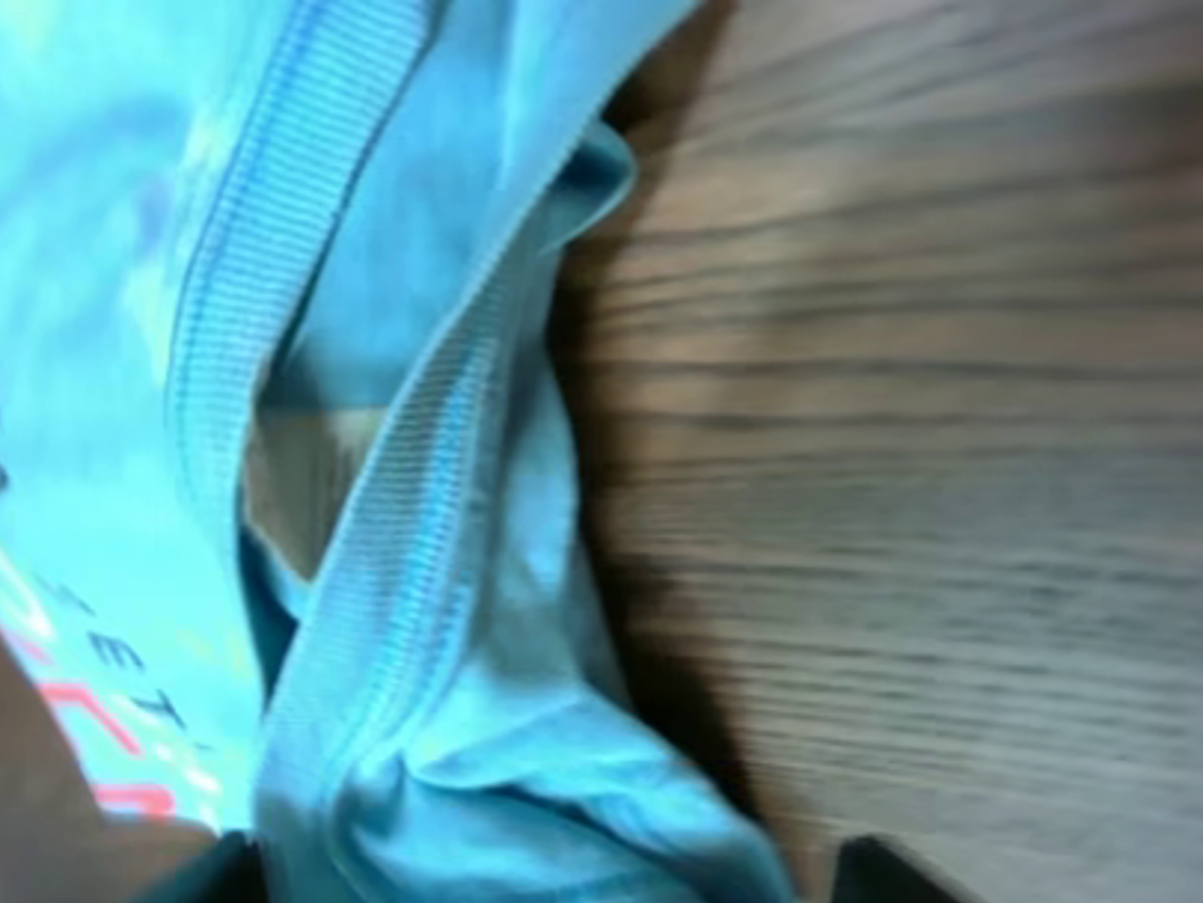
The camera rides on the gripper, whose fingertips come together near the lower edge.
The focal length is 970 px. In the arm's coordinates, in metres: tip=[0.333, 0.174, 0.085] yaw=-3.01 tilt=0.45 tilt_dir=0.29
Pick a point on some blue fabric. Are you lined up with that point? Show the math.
Blue fabric: pixel (209, 218)
Where the gripper would land: (783, 497)
Error right in the picture: about -0.074 m
Error up in the picture: about 0.050 m
Picture right, in the arm's axes = (cos(yaw), sin(yaw)) = (cos(-3.01), sin(-3.01)) = (-0.991, -0.131)
Picture up, in the arm's axes = (-sin(yaw), cos(yaw)) = (0.131, -0.991)
Move = error right * picture right + error up * picture up = -0.074 * (-0.991, -0.131) + 0.050 * (0.131, -0.991) = (0.080, -0.040) m
Goal = tip + move = (0.333, 0.174) + (0.080, -0.040) = (0.413, 0.134) m
Length of the move = sqrt(0.080^2 + (-0.040)^2) = 0.089 m
Lined up (within 0.02 m)? 0.089 >= 0.02, so no
